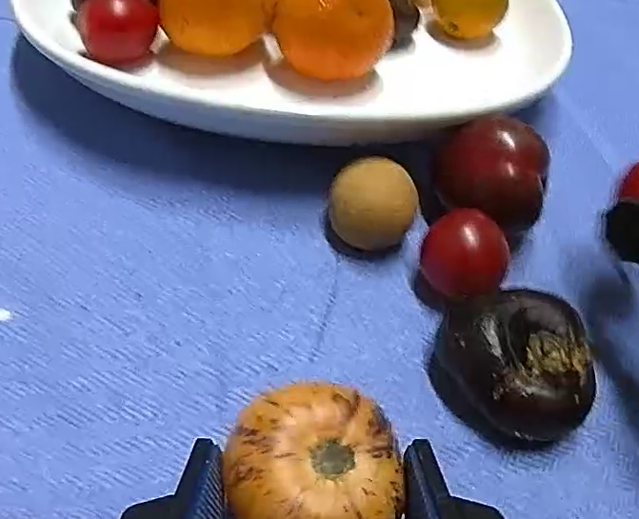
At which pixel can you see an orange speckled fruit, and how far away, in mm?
(312,474), 106 mm

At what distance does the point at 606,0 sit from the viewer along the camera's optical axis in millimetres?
377

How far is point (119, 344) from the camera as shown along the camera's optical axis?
153 millimetres

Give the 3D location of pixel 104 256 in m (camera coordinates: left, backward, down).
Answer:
(0.066, -0.171, -0.002)

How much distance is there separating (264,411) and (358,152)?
124 mm

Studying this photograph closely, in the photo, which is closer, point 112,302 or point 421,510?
point 421,510

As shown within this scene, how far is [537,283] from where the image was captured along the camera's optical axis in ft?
0.617

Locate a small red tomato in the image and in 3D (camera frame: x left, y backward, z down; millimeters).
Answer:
[465, 252], at (-41, -164, -2)

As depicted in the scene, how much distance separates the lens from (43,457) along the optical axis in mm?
129

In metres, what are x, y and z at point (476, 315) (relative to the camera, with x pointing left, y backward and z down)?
(-0.042, -0.151, 0.015)

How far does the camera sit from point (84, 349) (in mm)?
150

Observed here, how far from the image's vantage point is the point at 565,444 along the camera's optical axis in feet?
0.496

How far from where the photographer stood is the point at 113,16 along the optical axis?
199 millimetres

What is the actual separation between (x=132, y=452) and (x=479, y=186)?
0.410ft

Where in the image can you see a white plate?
(436, 98)

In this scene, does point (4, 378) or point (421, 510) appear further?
point (4, 378)

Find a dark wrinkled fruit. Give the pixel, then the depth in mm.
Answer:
[514, 365], 142 mm

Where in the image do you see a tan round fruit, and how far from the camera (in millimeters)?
[374,205], 171 millimeters

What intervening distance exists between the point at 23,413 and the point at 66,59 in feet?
0.373

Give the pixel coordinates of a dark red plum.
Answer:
[493, 165]

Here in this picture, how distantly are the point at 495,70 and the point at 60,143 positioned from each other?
7.45 inches

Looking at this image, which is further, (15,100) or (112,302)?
(15,100)

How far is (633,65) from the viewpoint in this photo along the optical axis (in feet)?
1.023
